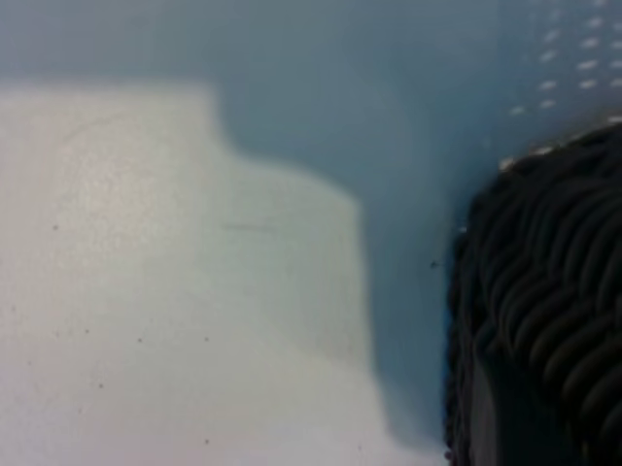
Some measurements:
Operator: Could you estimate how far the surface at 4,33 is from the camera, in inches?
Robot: 3.9 inches
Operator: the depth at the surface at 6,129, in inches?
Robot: 4.3 inches
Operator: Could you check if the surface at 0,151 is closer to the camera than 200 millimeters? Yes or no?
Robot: yes
